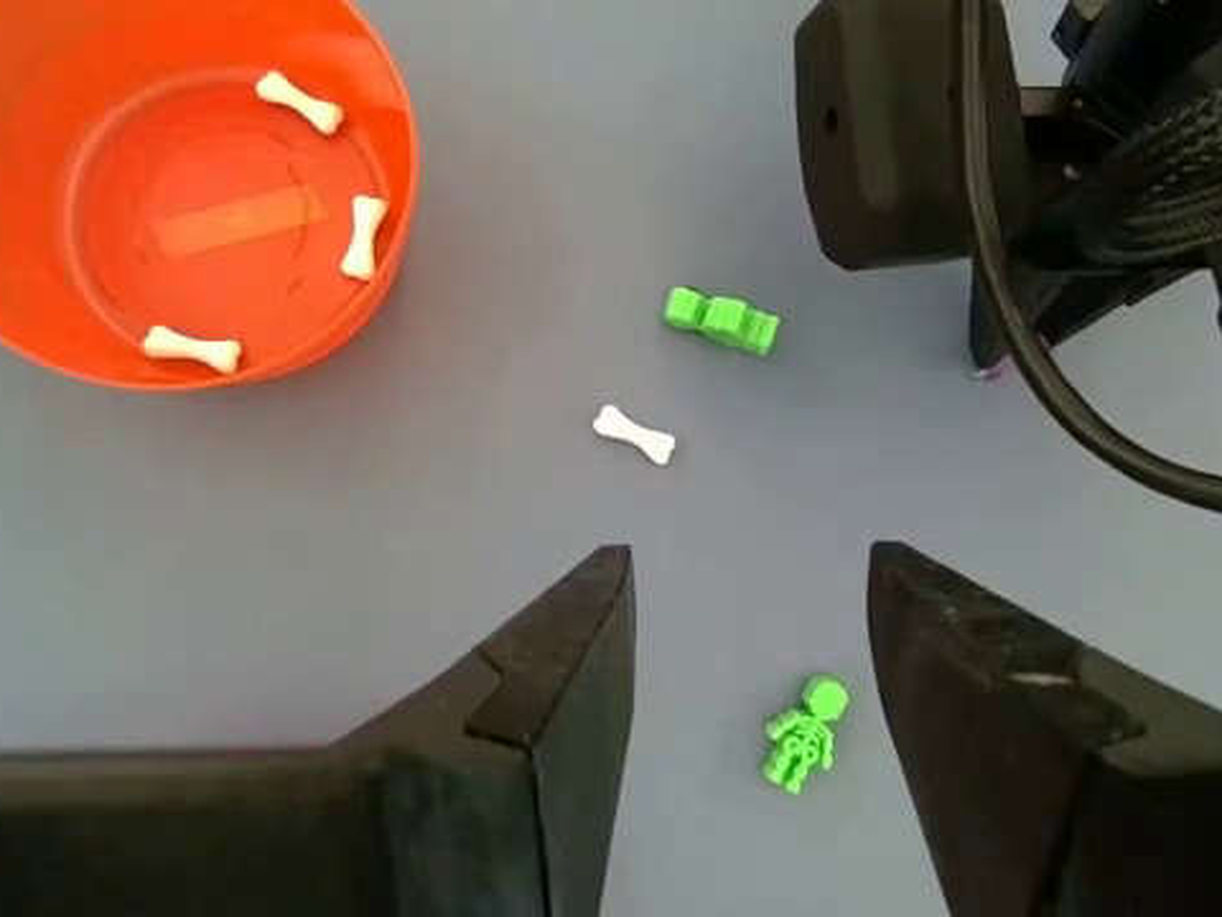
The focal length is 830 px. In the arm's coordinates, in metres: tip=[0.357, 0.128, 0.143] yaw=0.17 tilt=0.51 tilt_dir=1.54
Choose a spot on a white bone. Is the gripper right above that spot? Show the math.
White bone: pixel (630, 434)
Spot straight below the gripper: (654, 582)
Offset right in the picture ≈ -0.008 m
Offset up in the picture ≈ 0.045 m
Picture right, in the arm's axes = (cos(yaw), sin(yaw)) = (cos(0.17), sin(0.17)) = (0.986, 0.169)
Picture up, in the arm's axes = (-sin(yaw), cos(yaw)) = (-0.169, 0.986)
Move = offset right × picture right + offset up × picture up = -0.008 × (0.986, 0.169) + 0.045 × (-0.169, 0.986) = (-0.015, 0.043) m
Goal = tip + move = (0.357, 0.128) + (-0.015, 0.043) = (0.342, 0.171) m
Distance to move = √((-0.015)² + 0.043²) = 0.046 m
Lined up (within 0.02 m)? 0.046 ≥ 0.02, so no
